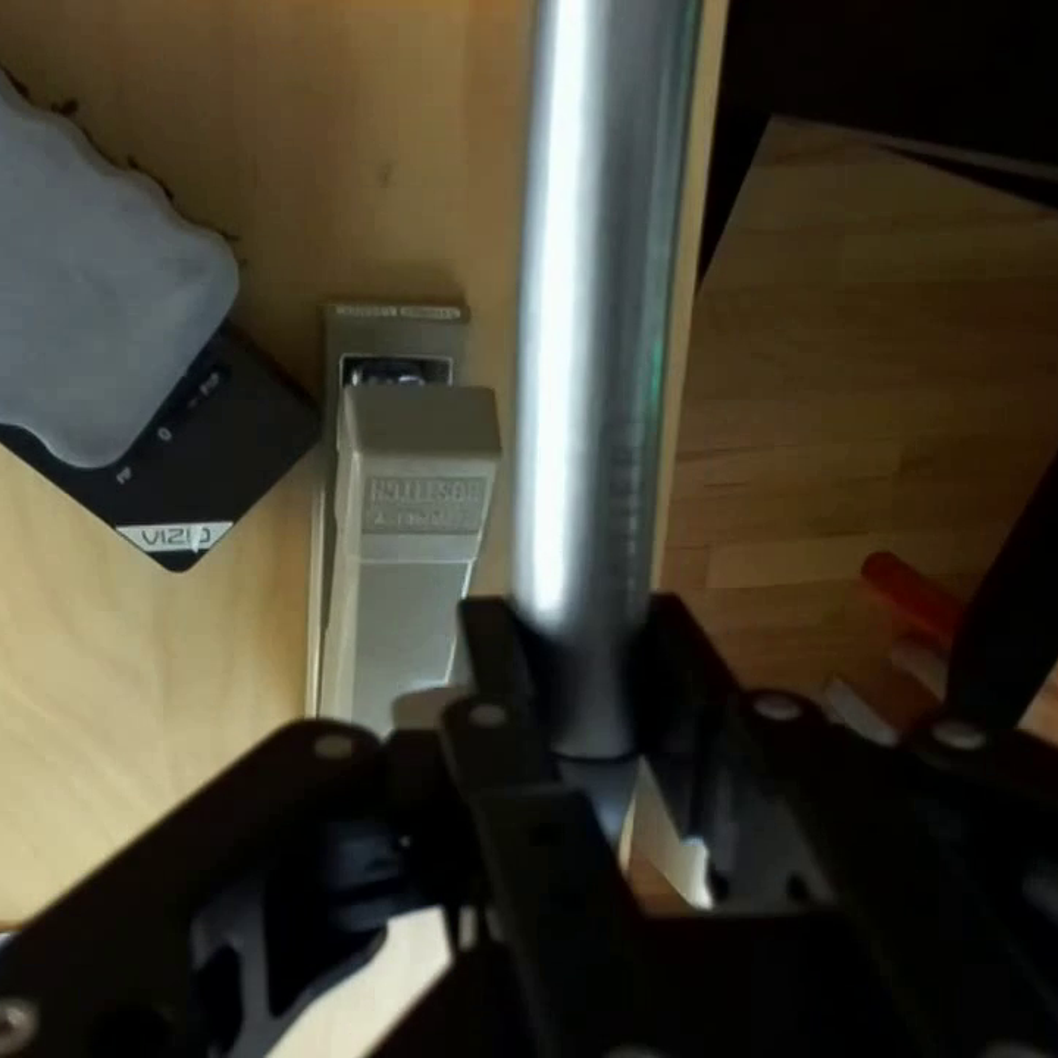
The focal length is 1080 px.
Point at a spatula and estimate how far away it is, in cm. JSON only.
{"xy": [604, 322], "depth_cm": 13.8}
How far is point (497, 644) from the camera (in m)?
0.149
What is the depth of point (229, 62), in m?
0.238
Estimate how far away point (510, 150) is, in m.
0.255
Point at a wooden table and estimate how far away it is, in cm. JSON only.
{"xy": [65, 631], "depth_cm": 29.6}
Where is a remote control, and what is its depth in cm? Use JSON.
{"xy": [241, 429], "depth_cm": 24.4}
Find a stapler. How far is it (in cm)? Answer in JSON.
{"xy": [410, 544], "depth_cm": 23.4}
